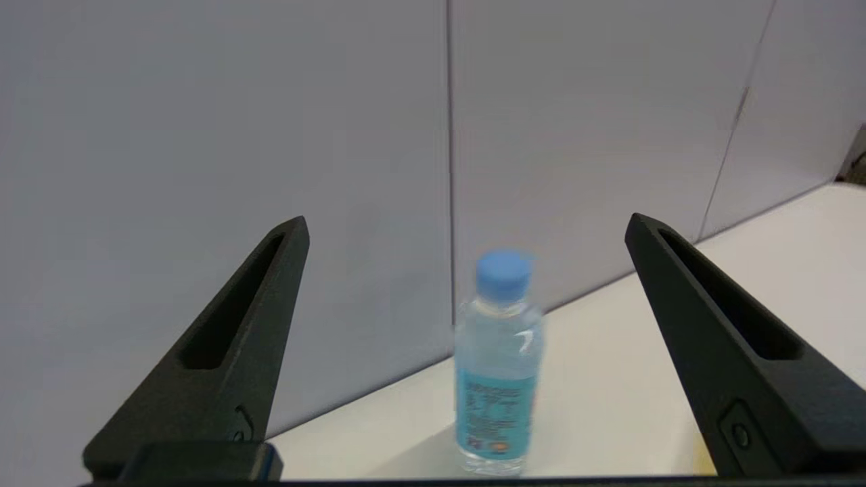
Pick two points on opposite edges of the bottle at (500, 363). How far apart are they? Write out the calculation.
Actual size ≈ 5.4 cm
Endpoints: (454, 363), (539, 363)
Apparent size = 539 - 454 = 85 px
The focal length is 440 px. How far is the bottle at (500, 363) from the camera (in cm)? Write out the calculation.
Depth = focal length * actual size / apparent size = 440 * 5.4 / 85 = 28.0 cm
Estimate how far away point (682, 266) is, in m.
0.10
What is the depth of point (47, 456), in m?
0.28
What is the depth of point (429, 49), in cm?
29.7
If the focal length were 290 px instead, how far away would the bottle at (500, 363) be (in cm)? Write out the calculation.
Depth = focal length * actual size / apparent size = 290 * 5.4 / 85 = 18.4 cm
